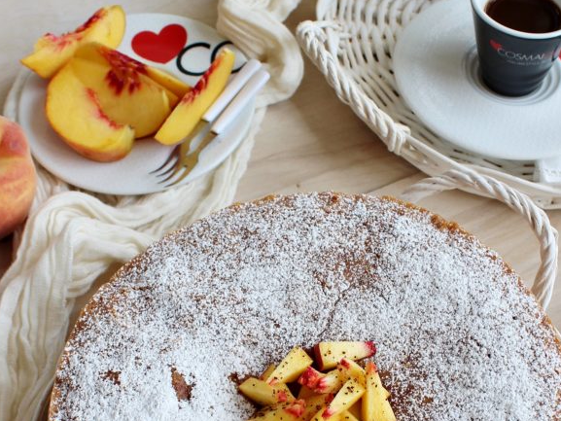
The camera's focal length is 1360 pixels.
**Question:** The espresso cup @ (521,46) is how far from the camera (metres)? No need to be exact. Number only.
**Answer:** 0.68

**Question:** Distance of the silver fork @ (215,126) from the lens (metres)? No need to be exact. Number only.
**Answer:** 0.71

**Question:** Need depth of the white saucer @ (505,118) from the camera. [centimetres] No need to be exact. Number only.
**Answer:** 71

